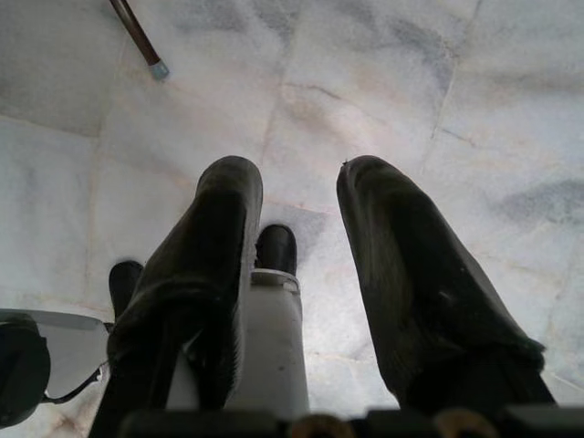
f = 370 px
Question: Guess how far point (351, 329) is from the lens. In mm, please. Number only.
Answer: 662

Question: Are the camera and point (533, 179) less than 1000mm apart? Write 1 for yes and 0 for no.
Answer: 1

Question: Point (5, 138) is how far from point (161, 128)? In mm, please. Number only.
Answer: 270

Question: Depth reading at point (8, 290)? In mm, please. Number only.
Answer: 642

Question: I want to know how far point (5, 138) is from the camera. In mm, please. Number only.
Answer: 634

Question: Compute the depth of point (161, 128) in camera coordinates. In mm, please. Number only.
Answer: 635

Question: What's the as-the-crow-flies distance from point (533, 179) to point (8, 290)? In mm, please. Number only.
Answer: 955

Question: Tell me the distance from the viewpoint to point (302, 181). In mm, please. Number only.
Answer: 647

